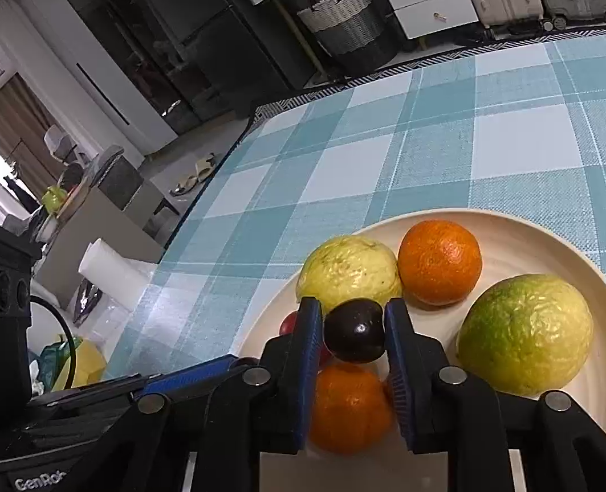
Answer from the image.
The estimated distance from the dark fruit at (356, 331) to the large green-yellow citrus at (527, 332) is 5.8 cm.
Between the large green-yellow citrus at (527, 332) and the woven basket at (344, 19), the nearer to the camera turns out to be the large green-yellow citrus.
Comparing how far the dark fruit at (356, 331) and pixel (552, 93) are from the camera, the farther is pixel (552, 93).
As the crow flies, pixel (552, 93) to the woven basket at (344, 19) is 147.7 cm.
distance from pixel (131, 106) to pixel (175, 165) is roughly 84.0 cm
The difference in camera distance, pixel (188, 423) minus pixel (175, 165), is -240.0 cm.
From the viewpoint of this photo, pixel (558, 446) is 4.6 cm away.
